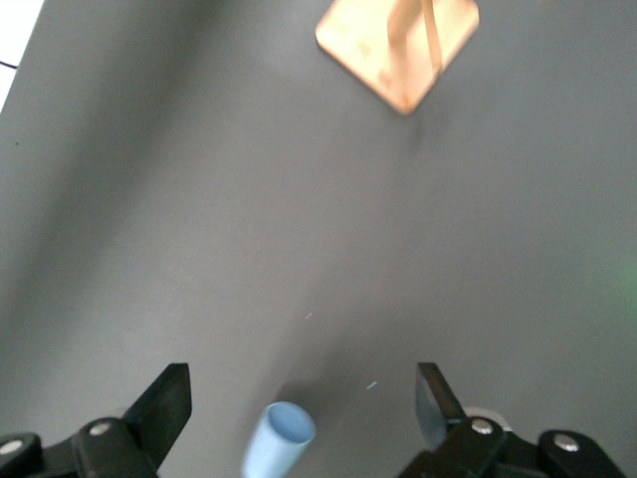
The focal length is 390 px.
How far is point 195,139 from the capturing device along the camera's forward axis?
1.742ft

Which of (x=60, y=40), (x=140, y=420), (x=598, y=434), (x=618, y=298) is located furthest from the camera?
(x=598, y=434)

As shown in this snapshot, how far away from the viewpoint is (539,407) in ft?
2.02

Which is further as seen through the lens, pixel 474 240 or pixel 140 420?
pixel 474 240

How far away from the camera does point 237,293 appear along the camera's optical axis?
0.57 m

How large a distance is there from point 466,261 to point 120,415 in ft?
1.75

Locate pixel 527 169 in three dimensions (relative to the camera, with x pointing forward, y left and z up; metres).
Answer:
(0.551, -0.296, 0.102)

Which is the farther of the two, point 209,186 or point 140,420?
point 209,186

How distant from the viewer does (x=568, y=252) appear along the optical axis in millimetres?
574

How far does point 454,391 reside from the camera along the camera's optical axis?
607mm

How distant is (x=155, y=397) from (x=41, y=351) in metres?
0.60

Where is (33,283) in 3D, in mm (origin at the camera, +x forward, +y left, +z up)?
(557, 421, -63)

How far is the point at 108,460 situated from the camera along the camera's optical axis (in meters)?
0.09

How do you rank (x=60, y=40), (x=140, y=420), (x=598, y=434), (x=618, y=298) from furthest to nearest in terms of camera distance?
(x=598, y=434) → (x=618, y=298) → (x=60, y=40) → (x=140, y=420)

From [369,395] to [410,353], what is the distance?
0.309 ft

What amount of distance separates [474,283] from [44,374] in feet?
2.20

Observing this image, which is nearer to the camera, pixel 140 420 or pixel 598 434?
pixel 140 420

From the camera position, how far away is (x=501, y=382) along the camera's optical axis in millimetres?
607

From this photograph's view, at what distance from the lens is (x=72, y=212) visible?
0.54 meters

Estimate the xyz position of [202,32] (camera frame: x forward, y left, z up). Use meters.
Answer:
(0.508, 0.158, 0.277)

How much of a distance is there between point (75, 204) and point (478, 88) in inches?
23.18

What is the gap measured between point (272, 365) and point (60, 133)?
1.467 ft

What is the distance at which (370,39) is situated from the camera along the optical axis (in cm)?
50.5
